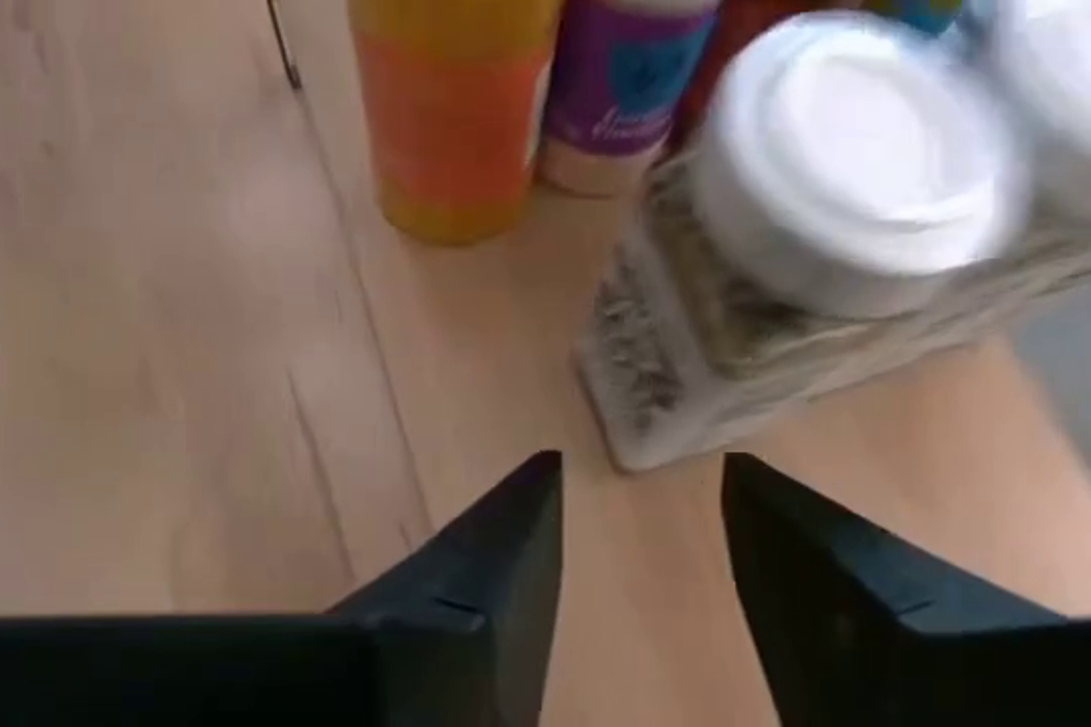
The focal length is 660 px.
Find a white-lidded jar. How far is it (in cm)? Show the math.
Position in the image: (859, 180)
Endpoints: (760, 39), (936, 293)
Span in pixels = √((936 - 760)² + (293 - 39)²) = 309 px
Real span ≈ 4.5 cm
Depth = focal length · real span / span in pixels = 660 · 4.5 / 309 = 9.6 cm
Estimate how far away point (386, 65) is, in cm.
13.9
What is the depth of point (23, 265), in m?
0.21
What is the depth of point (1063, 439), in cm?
21.2
